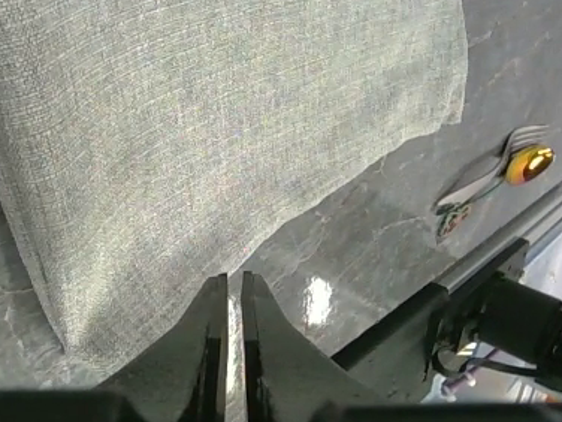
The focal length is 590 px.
remaining stroke from the fingertips to the cloth at (190, 39) (metres) ... 0.082
